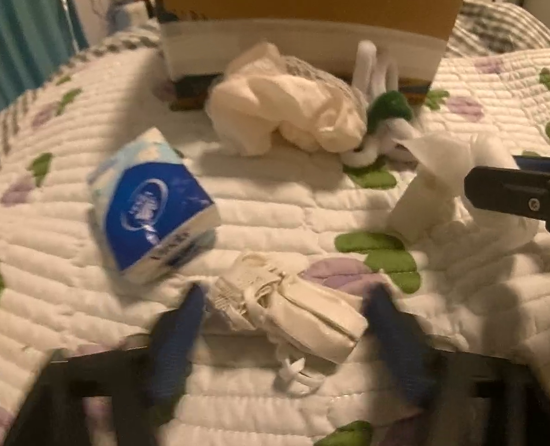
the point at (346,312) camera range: 9.2 centimetres
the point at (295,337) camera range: 8.7 centimetres
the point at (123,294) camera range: 12.4 centimetres
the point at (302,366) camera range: 9.7 centimetres
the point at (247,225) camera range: 14.4 centimetres
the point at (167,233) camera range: 11.3 centimetres
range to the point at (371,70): 14.4 centimetres
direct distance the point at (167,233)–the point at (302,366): 7.5 centimetres
